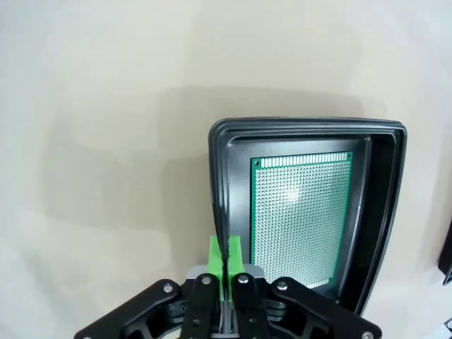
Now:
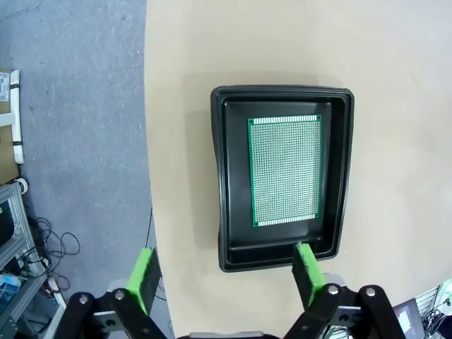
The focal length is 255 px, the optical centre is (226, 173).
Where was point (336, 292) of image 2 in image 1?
on the gripper
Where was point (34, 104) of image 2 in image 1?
out of view
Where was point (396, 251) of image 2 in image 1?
out of view
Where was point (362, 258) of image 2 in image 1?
out of view
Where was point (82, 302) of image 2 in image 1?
on the gripper
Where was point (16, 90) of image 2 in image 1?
out of view
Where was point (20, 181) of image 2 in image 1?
out of view
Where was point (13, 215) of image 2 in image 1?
out of view
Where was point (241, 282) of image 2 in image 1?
out of view
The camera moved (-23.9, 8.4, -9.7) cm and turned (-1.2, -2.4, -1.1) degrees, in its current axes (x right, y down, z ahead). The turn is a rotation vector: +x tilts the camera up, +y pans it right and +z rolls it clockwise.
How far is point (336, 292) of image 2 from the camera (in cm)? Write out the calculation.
Match in image 1: it moves with the camera, so can't triangulate
Depth ≈ 9.5 cm
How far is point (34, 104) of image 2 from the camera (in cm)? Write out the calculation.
Match in image 1: out of view, so can't triangulate
Depth ≈ 97.4 cm
